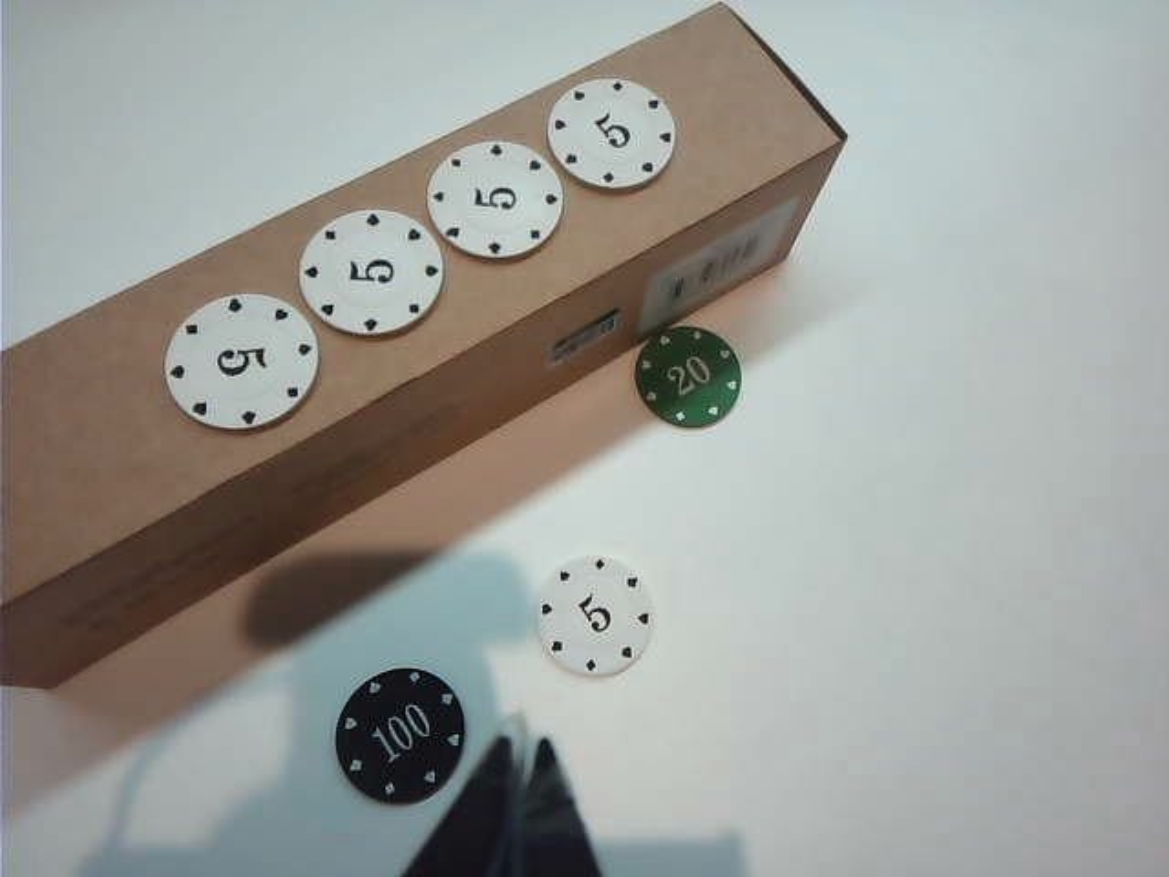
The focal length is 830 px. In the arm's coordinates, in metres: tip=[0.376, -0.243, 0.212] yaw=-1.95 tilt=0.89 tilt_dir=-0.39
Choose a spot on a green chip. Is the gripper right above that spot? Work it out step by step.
Green chip: pixel (691, 377)
Going straight down, the gripper lands at: (555, 777)
Gap right in the picture ≈ 0.044 m
Gap up in the picture ≈ 0.135 m
Picture right, in the arm's axes = (cos(yaw), sin(yaw)) = (cos(-1.95), sin(-1.95)) = (-0.370, -0.929)
Picture up, in the arm's axes = (-sin(yaw), cos(yaw)) = (0.929, -0.370)
Move = gap right · picture right + gap up · picture up = 0.044 · (-0.370, -0.929) + 0.135 · (0.929, -0.370) = (0.109, -0.091) m
Target = tip + move = (0.376, -0.243) + (0.109, -0.091) = (0.485, -0.334) m
Length of the move = √(0.109² + (-0.091)²) = 0.142 m
Lined up (within 0.02 m)? 0.142 ≥ 0.02, so no
